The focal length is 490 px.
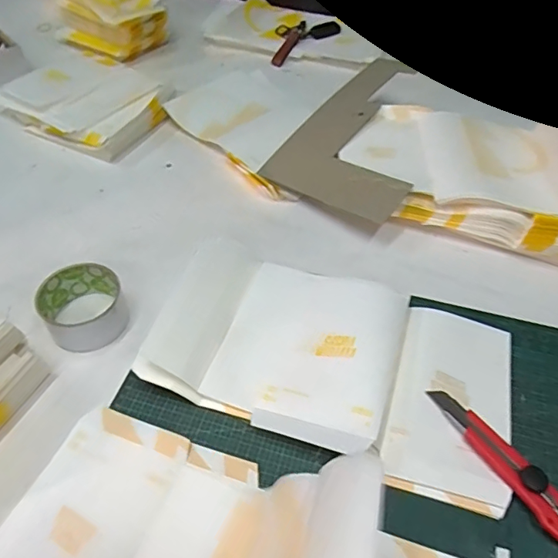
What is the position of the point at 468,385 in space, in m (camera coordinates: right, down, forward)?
(0.185, 0.104, 0.479)

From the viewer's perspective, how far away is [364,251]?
2.040 feet

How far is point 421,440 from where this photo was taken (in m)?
0.441

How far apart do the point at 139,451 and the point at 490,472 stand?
11.94 inches

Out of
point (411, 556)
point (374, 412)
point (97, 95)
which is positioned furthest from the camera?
point (97, 95)

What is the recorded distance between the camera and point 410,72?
77.3 cm

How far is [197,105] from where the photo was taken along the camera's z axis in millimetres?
799

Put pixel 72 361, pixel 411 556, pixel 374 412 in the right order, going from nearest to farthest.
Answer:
pixel 411 556 → pixel 374 412 → pixel 72 361

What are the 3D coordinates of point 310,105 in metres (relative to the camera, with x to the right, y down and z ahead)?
(0.053, -0.288, 0.815)

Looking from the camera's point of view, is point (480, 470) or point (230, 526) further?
point (480, 470)

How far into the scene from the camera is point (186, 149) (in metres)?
0.748

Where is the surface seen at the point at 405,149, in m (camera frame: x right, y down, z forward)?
(0.172, -0.176, 0.665)

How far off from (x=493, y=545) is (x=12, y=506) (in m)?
0.391

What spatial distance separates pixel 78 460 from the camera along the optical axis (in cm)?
42.5

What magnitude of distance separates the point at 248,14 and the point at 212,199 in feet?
1.854

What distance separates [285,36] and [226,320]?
2.401 feet

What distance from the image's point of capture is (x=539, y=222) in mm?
586

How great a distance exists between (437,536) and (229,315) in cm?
27.1

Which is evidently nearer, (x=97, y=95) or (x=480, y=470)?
(x=480, y=470)

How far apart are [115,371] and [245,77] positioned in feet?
1.928

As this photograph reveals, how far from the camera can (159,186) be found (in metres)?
0.695

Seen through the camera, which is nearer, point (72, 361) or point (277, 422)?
point (277, 422)

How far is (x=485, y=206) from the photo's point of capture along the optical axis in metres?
0.596
